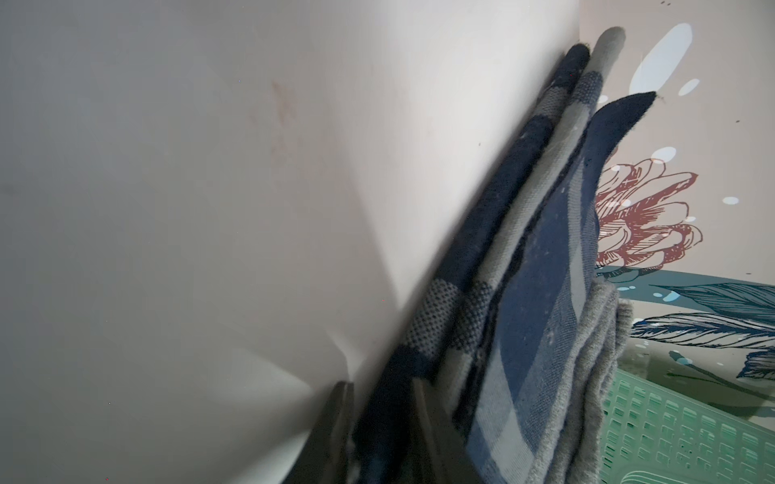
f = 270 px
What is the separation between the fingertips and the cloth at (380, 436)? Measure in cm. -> That's about 1.3 centimetres.
